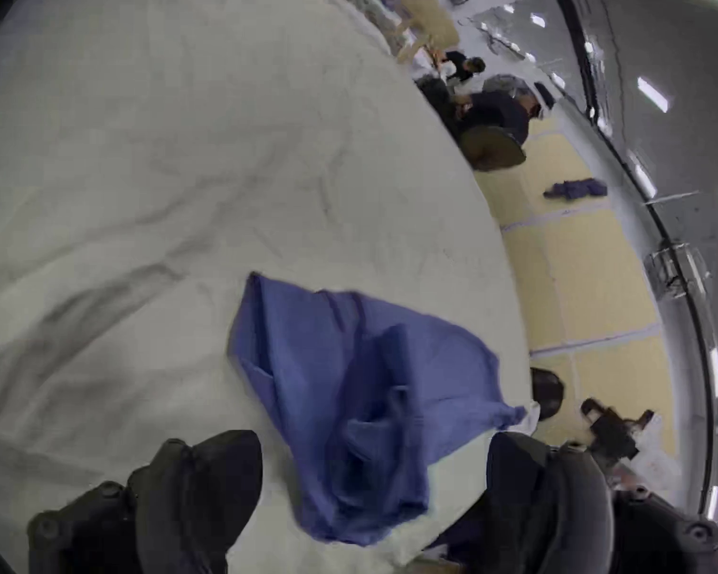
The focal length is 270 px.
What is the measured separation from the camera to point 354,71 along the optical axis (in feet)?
1.15

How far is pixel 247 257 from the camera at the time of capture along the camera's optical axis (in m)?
0.15

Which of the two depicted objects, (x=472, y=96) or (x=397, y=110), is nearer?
(x=397, y=110)

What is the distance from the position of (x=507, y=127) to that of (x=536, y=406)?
1448 mm

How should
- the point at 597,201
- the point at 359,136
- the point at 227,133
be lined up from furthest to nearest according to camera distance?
1. the point at 597,201
2. the point at 359,136
3. the point at 227,133

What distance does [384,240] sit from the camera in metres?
0.29

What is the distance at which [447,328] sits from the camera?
345 mm

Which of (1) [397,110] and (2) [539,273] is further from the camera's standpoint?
(2) [539,273]

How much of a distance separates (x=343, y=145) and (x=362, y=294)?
0.542 ft

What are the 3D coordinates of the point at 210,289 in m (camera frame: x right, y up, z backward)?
(-0.080, 0.000, -0.132)

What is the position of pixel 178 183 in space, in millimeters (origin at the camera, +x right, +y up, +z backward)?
(-103, 60, -126)

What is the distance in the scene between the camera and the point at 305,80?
0.793ft

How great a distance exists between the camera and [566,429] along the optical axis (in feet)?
3.59

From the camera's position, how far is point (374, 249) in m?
0.27

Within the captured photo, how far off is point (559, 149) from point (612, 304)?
1.46m

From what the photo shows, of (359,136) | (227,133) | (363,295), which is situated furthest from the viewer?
(359,136)

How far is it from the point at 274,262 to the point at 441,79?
187.1 cm

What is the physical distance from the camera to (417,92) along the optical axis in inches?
26.60

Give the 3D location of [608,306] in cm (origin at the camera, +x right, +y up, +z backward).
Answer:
(152.6, -8.7, -118.2)

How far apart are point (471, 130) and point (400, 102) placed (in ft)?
3.46

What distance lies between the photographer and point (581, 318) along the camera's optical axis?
1273mm

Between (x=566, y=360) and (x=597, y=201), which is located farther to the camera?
(x=597, y=201)

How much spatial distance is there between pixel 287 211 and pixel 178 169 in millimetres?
82
